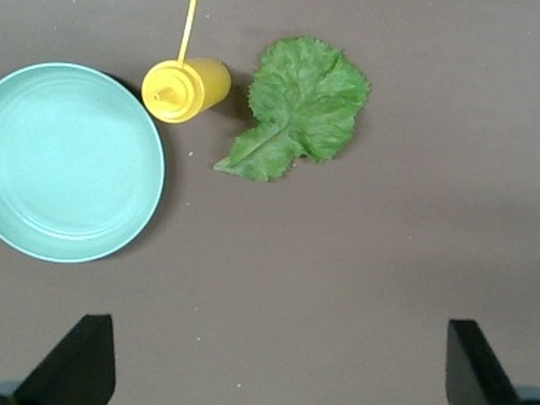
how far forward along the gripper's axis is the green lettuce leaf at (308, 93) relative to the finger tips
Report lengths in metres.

~0.401 m

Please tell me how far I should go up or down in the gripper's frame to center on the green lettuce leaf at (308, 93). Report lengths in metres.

up 0.044 m

